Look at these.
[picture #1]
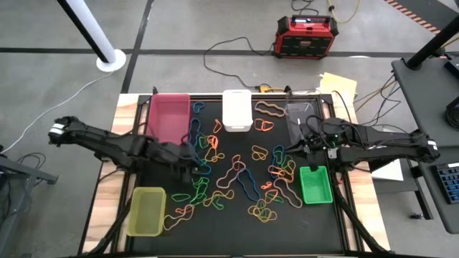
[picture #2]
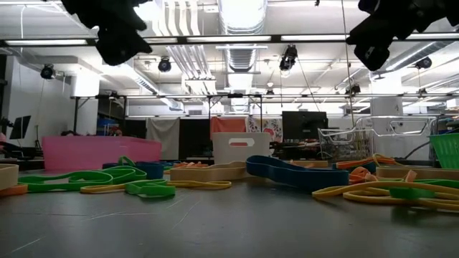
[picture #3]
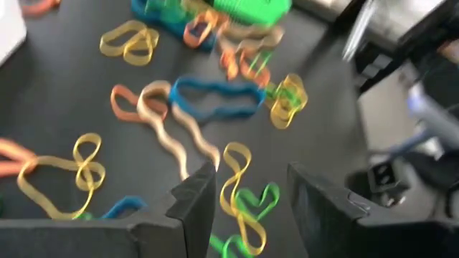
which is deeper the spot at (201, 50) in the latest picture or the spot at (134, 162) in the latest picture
spot at (201, 50) in the latest picture
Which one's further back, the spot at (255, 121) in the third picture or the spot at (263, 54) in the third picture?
spot at (263, 54) in the third picture
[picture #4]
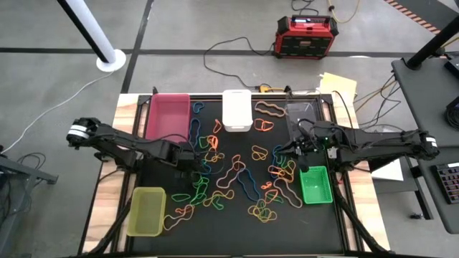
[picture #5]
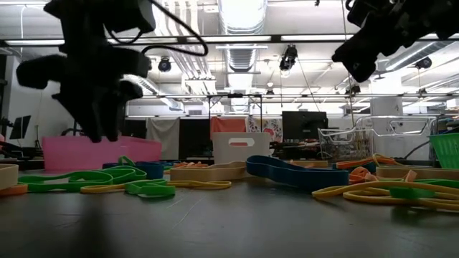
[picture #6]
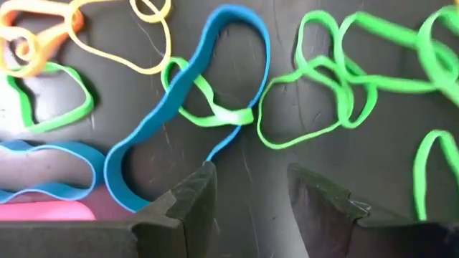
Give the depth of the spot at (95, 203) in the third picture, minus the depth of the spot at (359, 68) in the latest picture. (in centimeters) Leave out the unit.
9.6
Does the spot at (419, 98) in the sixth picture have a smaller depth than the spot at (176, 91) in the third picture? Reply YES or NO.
YES
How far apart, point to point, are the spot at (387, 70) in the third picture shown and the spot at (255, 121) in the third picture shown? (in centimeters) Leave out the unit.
55.1
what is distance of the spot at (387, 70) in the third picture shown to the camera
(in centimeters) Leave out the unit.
67.5
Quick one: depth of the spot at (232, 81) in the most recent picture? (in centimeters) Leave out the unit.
15.3
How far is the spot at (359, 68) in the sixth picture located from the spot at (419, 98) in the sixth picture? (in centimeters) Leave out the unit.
4.3
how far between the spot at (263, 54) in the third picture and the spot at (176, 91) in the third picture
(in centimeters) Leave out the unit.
19.7
